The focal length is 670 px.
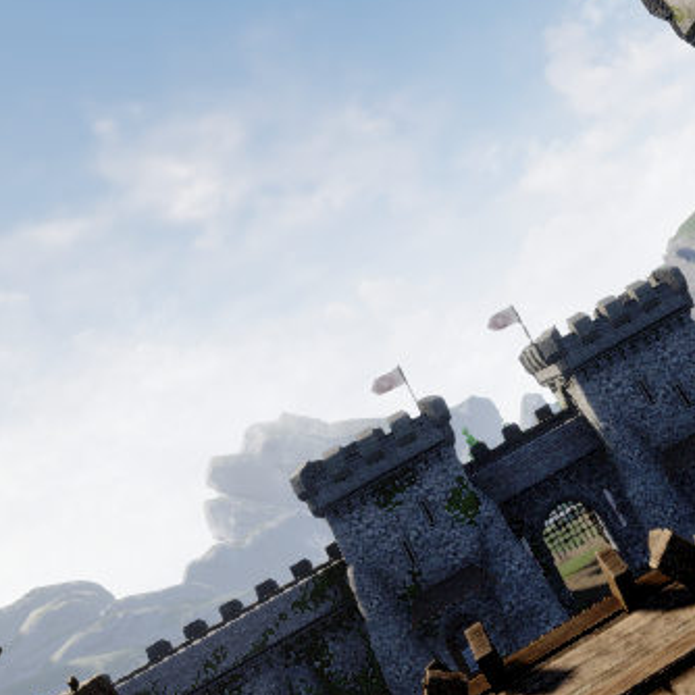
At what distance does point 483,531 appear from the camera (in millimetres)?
46644

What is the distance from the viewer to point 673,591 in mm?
5381

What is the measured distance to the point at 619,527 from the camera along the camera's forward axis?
4865 centimetres

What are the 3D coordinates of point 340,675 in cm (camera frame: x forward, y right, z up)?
(4990, -2, -2196)

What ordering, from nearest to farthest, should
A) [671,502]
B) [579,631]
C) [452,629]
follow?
1. [579,631]
2. [671,502]
3. [452,629]

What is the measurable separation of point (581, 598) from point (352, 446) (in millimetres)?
20911

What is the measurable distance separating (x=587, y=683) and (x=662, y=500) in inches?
1764

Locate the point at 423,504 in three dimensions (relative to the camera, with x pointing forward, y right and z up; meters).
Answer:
(47.28, 5.55, -10.33)

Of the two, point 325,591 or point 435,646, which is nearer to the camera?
point 435,646

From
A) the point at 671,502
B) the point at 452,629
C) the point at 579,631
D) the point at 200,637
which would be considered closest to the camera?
the point at 579,631

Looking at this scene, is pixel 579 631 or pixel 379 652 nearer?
pixel 579 631

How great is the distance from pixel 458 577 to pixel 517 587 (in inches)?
151

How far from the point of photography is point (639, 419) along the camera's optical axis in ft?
151

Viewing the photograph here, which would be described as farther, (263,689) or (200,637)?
(200,637)

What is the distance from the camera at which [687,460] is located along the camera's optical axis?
146 feet

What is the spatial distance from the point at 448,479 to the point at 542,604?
9.70 meters

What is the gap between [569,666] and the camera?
5265 millimetres

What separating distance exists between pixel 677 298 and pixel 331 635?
34.2 meters

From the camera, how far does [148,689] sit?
50.9 metres

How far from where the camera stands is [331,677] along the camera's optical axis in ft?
164

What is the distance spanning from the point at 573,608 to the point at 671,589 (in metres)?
47.7

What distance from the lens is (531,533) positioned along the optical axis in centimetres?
4936

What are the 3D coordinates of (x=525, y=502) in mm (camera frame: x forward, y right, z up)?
(49642, 13319, -10929)
